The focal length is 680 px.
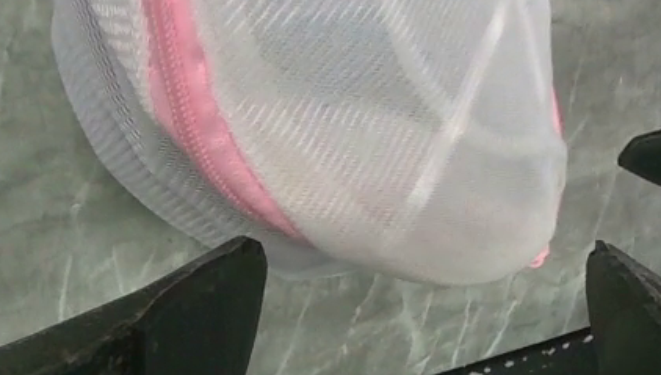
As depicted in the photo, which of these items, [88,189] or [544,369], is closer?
[88,189]

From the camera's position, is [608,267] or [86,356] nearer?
[86,356]

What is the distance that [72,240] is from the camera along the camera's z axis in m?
0.233

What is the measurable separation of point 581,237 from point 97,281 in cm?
23.3

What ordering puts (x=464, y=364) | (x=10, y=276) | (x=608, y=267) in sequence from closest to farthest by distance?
(x=608, y=267)
(x=10, y=276)
(x=464, y=364)

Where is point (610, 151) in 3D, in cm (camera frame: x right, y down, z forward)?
(15.0, -1.9, 34.5)

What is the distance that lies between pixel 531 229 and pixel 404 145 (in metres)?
0.053

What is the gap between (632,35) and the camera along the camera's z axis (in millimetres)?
338

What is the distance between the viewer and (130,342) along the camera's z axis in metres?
0.094

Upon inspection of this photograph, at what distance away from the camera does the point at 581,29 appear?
321mm

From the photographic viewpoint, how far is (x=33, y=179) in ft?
0.739

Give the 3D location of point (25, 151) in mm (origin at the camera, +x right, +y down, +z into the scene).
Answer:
(-90, -11, 223)

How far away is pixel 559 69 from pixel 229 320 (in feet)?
0.797

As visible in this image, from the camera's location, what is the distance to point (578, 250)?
13.56 inches

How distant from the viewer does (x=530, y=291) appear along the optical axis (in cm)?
33.1

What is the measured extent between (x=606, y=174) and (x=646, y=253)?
0.209 feet

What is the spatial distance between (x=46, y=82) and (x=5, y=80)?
0.035ft

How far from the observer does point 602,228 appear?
350 millimetres

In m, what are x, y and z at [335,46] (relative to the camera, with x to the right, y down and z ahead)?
(0.002, -0.028, 0.138)

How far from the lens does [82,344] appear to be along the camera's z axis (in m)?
0.093

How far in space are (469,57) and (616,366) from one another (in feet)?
0.239

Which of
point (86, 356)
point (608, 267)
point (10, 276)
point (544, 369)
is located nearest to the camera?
point (86, 356)
